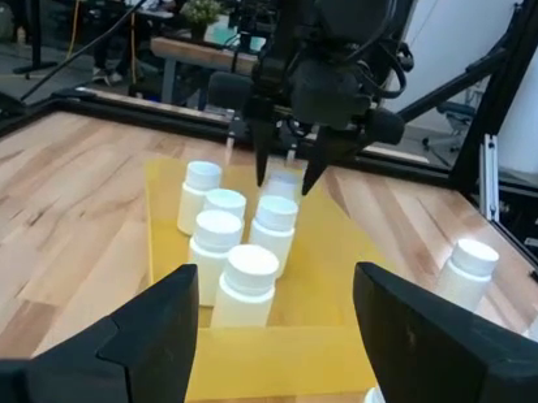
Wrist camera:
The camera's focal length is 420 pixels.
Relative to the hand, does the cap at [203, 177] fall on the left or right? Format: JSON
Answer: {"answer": "left"}
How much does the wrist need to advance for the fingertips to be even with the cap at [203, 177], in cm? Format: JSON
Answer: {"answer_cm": 30.2}
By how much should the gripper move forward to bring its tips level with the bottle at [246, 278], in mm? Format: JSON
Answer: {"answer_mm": 146}
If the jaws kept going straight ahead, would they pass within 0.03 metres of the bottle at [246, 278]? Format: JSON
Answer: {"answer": false}
